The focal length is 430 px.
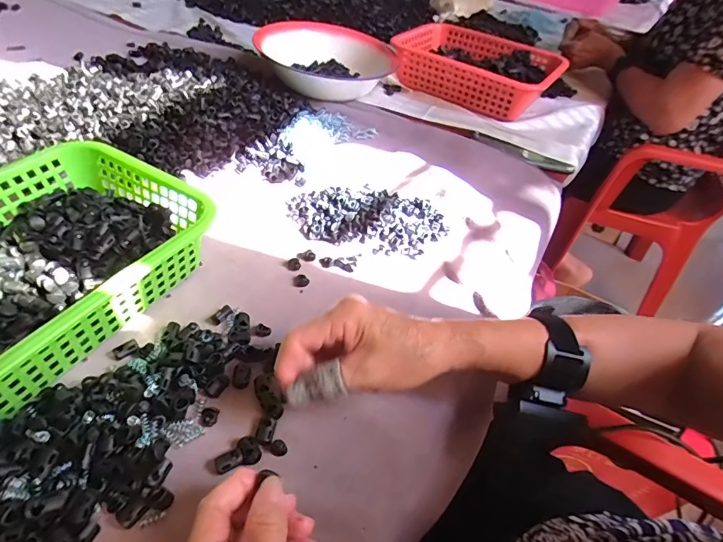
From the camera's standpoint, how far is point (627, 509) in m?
0.423

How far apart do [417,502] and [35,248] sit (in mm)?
398

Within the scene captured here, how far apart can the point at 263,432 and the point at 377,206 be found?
12.32 inches

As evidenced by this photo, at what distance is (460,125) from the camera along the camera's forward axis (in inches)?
30.20

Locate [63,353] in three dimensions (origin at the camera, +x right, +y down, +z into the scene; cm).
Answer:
(-23.6, 6.5, 33.8)

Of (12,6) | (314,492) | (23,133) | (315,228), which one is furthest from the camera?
(12,6)

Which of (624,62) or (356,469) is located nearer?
(356,469)

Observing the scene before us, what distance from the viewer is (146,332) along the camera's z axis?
1.300ft

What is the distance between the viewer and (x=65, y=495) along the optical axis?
27.9 centimetres

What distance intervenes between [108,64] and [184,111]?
0.312 metres

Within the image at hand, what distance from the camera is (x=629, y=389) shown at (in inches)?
13.37

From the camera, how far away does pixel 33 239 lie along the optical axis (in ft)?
1.272

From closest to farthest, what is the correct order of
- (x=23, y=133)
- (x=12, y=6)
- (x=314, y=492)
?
(x=314, y=492) → (x=23, y=133) → (x=12, y=6)

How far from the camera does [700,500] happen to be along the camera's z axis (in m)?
0.381

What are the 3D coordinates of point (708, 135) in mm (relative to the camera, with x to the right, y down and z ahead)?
(800, -312, 982)

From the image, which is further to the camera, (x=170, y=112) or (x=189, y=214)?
(x=170, y=112)

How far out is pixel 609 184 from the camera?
3.315 feet

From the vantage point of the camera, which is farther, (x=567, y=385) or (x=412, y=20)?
(x=412, y=20)

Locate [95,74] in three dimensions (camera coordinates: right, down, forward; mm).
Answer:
(-471, -348, 754)

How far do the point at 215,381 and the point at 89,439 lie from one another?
94 millimetres

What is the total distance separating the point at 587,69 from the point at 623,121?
0.609ft

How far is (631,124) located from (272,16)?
91.5 centimetres

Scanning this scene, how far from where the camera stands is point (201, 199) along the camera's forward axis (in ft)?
1.363
